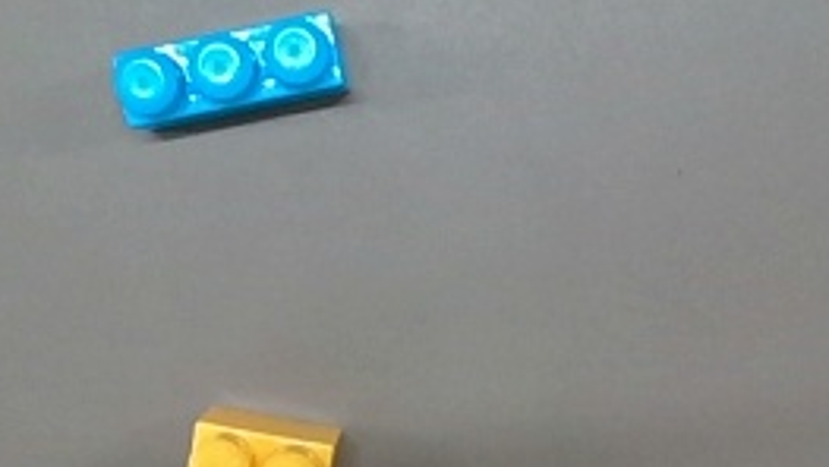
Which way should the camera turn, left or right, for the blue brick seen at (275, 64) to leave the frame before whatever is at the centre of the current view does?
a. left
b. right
b. right
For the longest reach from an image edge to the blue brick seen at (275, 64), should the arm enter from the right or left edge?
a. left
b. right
b. right
